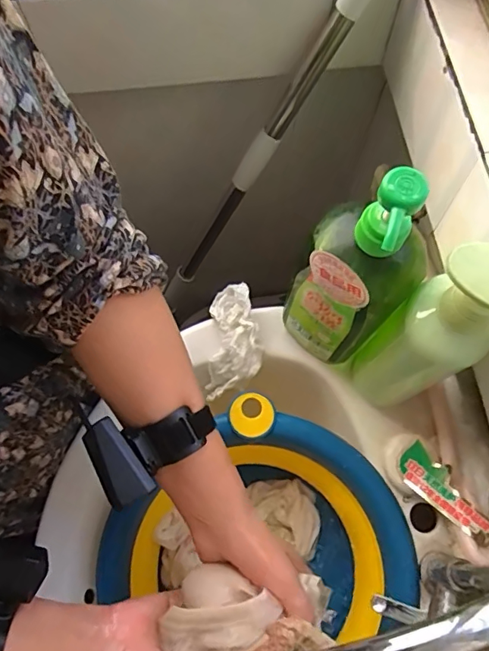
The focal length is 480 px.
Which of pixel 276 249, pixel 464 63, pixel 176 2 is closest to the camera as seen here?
pixel 464 63

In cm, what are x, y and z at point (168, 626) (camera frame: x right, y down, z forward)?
(-5.8, 22.9, 35.1)

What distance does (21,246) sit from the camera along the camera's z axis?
0.289 meters

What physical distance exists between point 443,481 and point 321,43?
0.475 m

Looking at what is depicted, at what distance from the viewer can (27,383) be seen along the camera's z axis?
15.79 inches

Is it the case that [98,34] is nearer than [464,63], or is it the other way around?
[464,63]

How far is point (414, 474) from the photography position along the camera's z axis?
1.617ft

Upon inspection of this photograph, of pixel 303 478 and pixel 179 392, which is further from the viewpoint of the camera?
pixel 303 478

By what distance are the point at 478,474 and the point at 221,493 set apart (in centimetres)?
28.0

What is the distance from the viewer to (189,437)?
1.208 ft

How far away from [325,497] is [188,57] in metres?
0.538

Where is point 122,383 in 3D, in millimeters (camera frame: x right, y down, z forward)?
(-95, 45, 364)

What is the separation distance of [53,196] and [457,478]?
1.515ft

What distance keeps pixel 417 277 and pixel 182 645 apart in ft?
1.116

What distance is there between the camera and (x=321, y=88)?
58.9 cm

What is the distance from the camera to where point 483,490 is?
481 mm

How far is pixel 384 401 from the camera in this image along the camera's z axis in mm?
530

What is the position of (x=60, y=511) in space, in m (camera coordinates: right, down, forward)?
(-0.213, 0.216, 0.537)

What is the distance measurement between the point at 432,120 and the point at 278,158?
27.6 cm

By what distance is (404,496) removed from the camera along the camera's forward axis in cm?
50.7

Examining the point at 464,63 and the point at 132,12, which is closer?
the point at 464,63

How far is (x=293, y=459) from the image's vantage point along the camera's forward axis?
1.814 feet

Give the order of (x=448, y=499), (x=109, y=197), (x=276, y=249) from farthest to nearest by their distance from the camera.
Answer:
(x=276, y=249) > (x=448, y=499) > (x=109, y=197)
